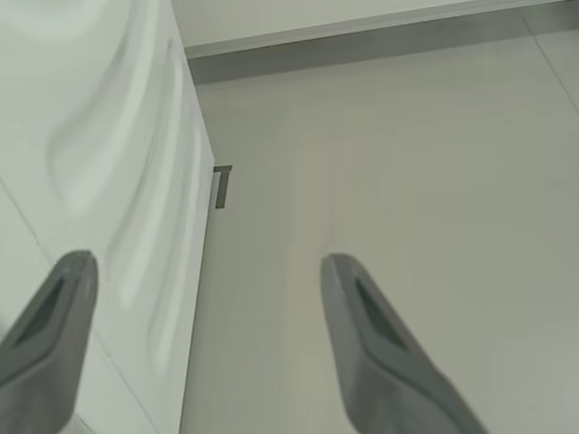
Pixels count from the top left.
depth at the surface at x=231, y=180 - 722 mm
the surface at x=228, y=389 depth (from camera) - 519 mm
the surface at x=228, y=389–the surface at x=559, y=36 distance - 667 mm
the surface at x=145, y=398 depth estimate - 406 mm
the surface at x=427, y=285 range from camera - 580 mm
